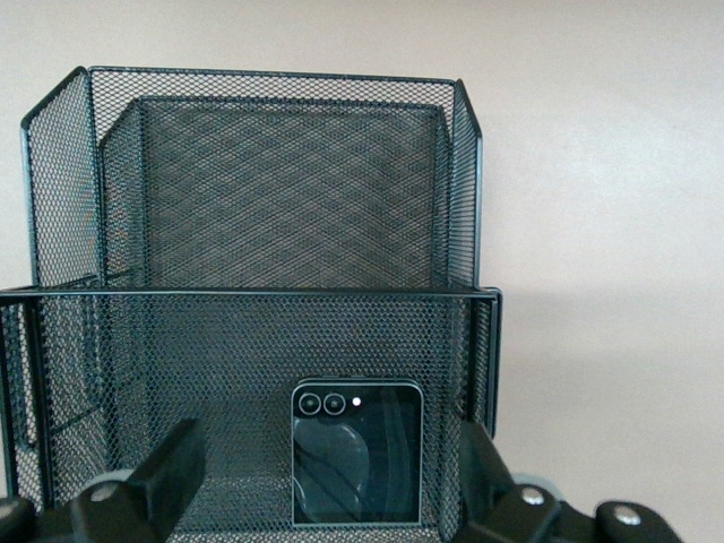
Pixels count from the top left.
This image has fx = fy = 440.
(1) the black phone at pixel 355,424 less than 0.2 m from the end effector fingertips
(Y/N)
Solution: Y.
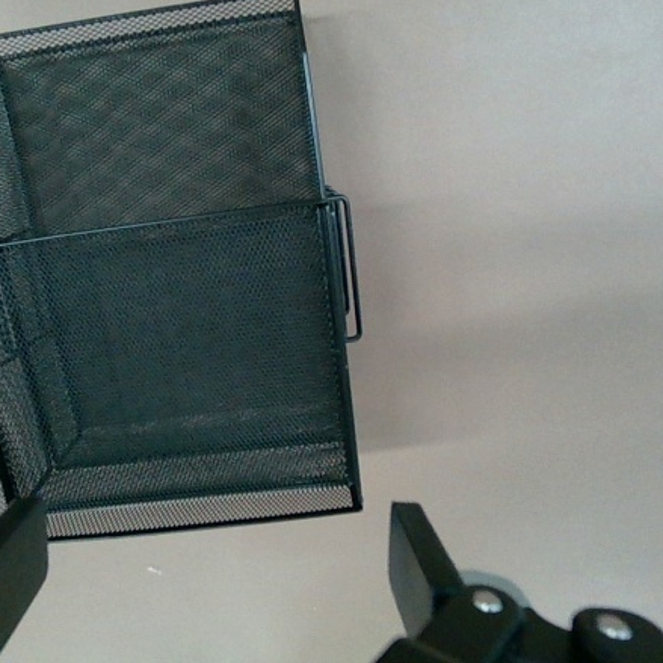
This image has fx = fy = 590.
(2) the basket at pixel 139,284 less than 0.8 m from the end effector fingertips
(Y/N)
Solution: Y.
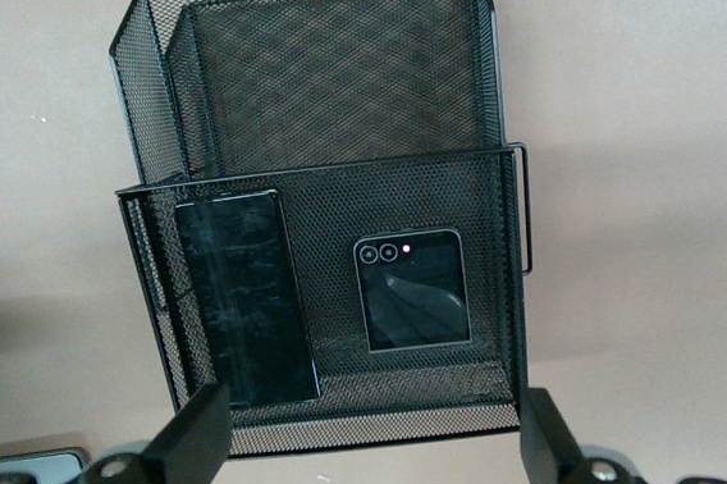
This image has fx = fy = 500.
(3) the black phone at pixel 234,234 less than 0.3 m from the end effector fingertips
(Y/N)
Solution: Y.
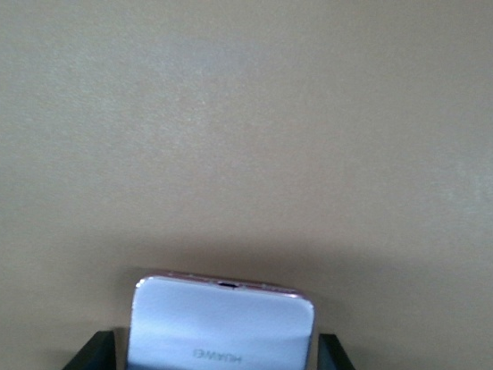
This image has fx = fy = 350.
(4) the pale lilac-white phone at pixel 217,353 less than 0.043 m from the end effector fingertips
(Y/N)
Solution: Y.
